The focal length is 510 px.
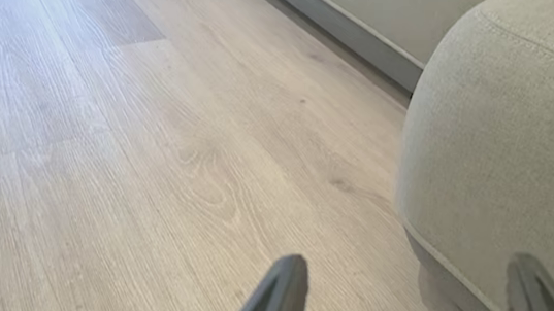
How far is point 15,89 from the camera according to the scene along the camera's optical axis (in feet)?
3.253

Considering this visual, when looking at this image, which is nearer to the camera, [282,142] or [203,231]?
[203,231]

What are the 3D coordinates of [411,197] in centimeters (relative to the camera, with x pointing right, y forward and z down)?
(12.8, 48.2, 3.9)

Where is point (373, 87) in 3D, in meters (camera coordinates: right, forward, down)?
(0.187, 0.998, -0.137)

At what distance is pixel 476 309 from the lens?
1.430 ft

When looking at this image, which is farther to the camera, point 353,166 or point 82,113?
point 82,113

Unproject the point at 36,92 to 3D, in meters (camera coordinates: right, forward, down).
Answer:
(-0.388, 0.986, -0.101)

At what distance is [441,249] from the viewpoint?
456 mm

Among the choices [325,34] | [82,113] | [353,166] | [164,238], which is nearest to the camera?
[164,238]

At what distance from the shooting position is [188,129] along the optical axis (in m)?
0.881

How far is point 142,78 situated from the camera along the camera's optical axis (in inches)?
40.20

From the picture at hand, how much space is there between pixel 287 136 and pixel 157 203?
0.234 metres

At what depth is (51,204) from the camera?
74.0 centimetres

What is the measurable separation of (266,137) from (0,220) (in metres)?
0.363

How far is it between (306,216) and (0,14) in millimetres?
896

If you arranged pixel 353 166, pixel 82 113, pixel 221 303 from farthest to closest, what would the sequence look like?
pixel 82 113, pixel 353 166, pixel 221 303

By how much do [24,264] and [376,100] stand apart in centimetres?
60.0

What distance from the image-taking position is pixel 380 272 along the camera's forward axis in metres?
0.608

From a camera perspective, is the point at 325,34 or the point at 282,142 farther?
the point at 325,34

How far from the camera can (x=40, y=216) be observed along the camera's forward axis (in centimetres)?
72.0

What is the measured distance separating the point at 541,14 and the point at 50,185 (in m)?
0.659

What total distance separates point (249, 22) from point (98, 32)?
12.06 inches

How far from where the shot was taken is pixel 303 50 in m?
1.131
